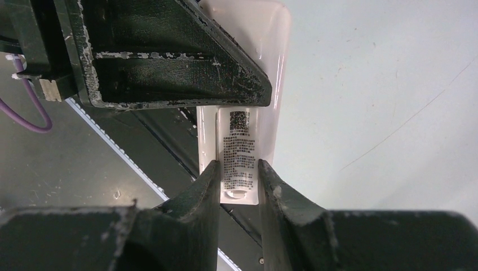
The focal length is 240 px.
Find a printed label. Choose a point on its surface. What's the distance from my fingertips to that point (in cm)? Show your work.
Where the fingertips would meet: at (240, 164), depth ≈ 14.9 cm
Printed label: at (239, 152), depth ≈ 14.6 cm
Forward = object depth - fingertip depth = 14.6 - 14.9 = -0.3 cm
Right of the fingertips ≈ 0.0 cm
Down from the fingertips ≈ -0.7 cm
Total distance = sqrt(forward^2 + right^2 + down^2) = sqrt((-0.3)^2 + 0.0^2 + (-0.7)^2) = 0.8 cm
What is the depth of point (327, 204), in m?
0.40
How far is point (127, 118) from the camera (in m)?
0.38
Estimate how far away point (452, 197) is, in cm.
38.2
